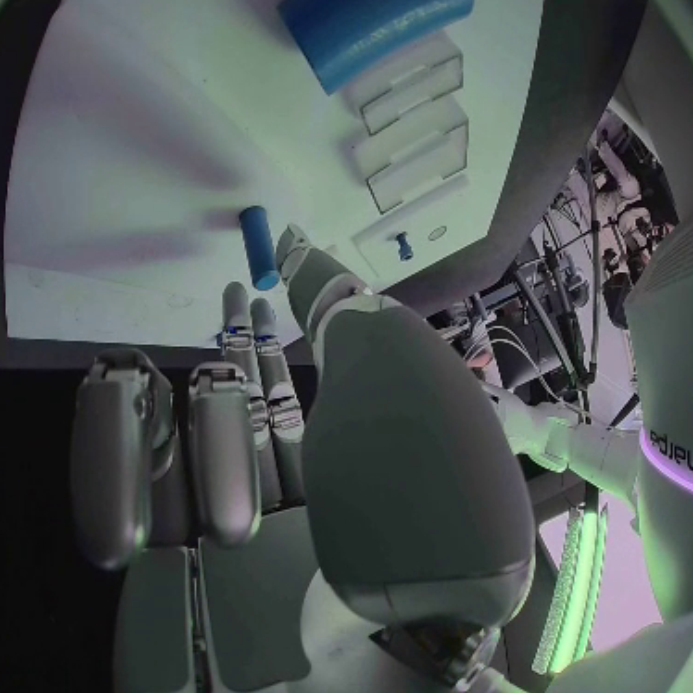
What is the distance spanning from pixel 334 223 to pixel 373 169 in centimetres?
6.5

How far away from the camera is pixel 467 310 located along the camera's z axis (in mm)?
1442

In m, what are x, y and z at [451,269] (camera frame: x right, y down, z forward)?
(0.185, -0.109, 0.414)

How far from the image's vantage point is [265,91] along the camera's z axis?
0.277 feet

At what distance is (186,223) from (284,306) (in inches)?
6.70

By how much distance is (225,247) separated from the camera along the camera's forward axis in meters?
0.16

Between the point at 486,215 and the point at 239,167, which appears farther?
the point at 486,215

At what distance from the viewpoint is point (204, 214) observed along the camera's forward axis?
0.412ft

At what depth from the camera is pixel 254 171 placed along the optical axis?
0.12 metres

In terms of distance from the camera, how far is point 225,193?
0.12 m

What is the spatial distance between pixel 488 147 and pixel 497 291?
1.33 meters

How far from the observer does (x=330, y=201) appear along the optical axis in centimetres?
16.6

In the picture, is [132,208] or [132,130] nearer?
[132,130]

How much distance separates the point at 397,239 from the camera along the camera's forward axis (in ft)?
0.77

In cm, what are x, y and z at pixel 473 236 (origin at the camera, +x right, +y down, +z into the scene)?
(17.7, -12.3, 31.2)

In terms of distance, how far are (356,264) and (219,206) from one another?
0.15 metres

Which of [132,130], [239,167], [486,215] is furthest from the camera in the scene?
[486,215]

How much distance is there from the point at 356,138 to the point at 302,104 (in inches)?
1.54

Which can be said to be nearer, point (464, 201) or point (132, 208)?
point (132, 208)

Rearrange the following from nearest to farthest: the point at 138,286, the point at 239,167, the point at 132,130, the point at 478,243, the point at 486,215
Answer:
1. the point at 132,130
2. the point at 239,167
3. the point at 138,286
4. the point at 486,215
5. the point at 478,243

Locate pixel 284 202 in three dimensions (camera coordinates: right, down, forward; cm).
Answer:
(-3.9, -7.5, 14.9)

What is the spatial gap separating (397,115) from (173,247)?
0.487 ft

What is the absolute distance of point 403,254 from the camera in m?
0.23
